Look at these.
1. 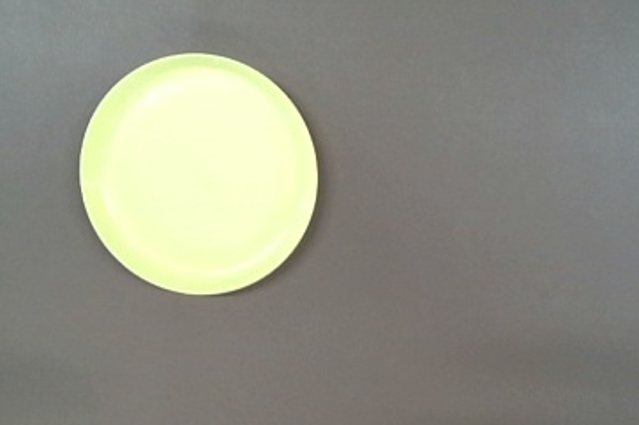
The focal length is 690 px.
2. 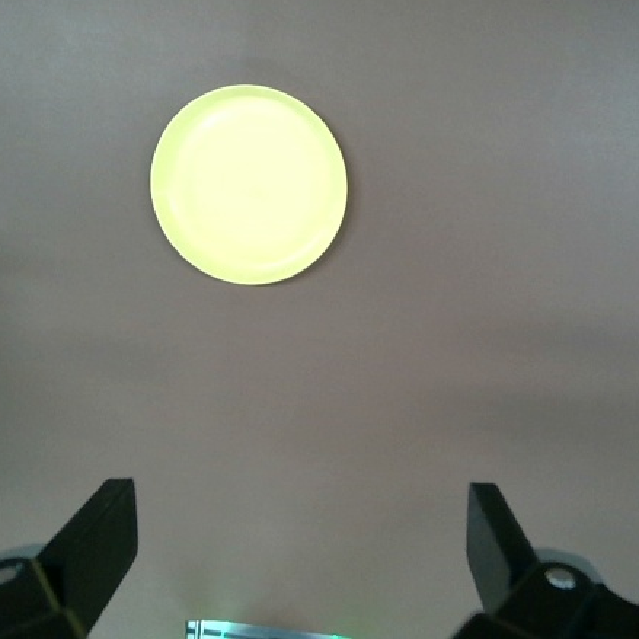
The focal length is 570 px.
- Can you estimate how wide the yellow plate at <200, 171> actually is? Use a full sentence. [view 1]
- The yellow plate at <200, 171> is approximately 7.3 inches in width.
